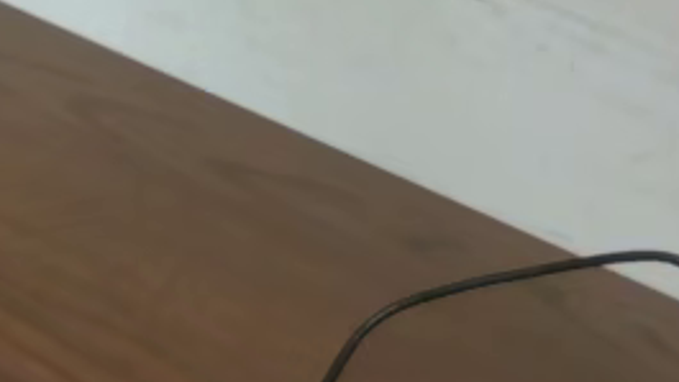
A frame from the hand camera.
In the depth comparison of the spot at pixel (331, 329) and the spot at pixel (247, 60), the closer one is the spot at pixel (331, 329).
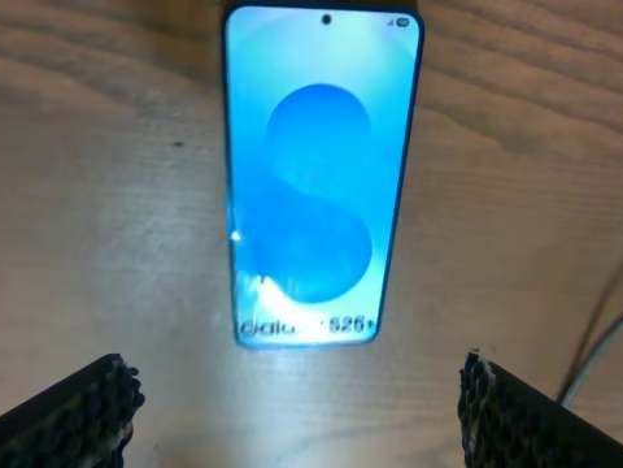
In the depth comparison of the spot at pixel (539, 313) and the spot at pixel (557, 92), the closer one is the spot at pixel (557, 92).
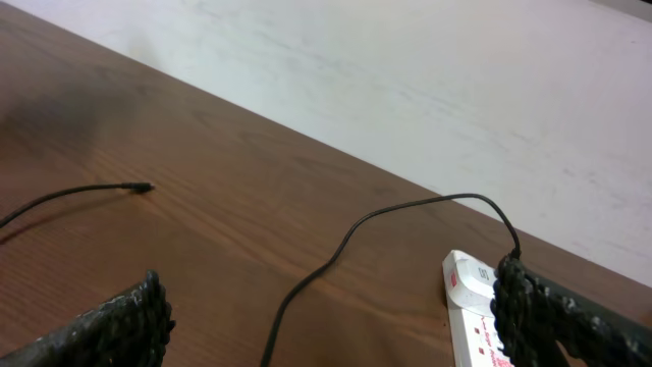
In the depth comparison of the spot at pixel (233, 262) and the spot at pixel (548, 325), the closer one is the spot at pixel (548, 325).
